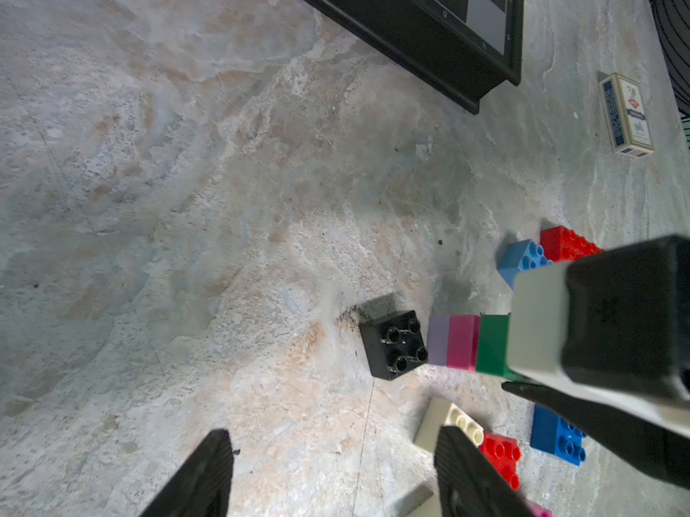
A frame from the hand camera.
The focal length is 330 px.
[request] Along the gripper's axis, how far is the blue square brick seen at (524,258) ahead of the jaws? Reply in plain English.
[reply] I'd say 0.170 meters.
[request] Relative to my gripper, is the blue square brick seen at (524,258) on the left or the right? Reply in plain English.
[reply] It's right for the blue square brick seen at (524,258).
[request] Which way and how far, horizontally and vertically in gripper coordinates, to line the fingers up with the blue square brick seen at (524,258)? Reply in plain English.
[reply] In the end effector's frame, pointing the fingers straight at the blue square brick seen at (524,258) calls for a shift of 0.154 meters right and 0.031 meters down.
